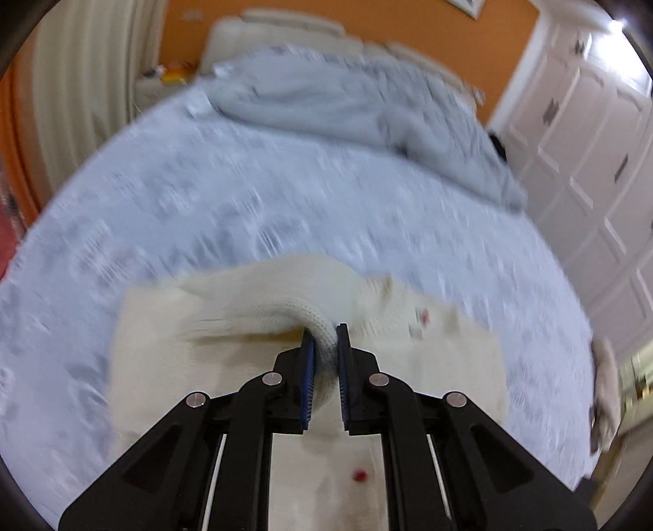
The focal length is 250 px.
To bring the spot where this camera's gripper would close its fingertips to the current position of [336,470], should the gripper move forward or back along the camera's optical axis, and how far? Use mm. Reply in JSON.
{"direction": "forward", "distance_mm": 51}

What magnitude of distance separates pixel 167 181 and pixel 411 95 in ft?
3.771

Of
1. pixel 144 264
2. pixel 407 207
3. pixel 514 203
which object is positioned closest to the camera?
pixel 144 264

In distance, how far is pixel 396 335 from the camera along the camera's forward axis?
320 millimetres

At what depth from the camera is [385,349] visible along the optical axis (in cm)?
30.2

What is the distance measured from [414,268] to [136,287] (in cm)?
42.7

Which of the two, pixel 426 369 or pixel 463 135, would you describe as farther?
pixel 463 135

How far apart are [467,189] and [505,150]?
156.3 cm

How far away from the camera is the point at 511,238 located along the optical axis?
69.0 cm

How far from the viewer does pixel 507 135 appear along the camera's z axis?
1.587 m

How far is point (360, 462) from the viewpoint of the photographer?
0.191 meters

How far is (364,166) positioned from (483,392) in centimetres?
59.3

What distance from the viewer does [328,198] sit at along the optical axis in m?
0.481

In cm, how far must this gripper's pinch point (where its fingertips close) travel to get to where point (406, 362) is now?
21.5

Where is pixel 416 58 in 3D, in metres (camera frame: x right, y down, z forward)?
(0.592, -1.353, 1.140)

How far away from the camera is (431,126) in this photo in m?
0.829

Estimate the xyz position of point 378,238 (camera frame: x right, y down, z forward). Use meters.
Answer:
(0.095, -0.049, 0.443)

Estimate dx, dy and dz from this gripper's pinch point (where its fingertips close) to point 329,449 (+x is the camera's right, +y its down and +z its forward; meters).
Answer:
(0.004, 0.141, 0.065)

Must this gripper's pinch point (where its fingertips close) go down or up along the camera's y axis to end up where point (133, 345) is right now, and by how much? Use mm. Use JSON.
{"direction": "down", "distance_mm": 50}

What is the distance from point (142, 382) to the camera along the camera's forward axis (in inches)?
7.12

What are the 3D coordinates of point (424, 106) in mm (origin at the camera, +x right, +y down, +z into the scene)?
(477, -769, 973)

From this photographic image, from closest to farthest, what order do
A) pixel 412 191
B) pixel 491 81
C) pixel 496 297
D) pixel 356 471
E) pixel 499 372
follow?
pixel 356 471 < pixel 499 372 < pixel 496 297 < pixel 412 191 < pixel 491 81

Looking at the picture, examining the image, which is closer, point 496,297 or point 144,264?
point 144,264

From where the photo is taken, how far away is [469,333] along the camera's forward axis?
0.356 metres

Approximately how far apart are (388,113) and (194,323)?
2.721ft

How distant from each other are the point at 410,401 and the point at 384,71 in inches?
55.30

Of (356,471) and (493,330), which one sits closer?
(356,471)
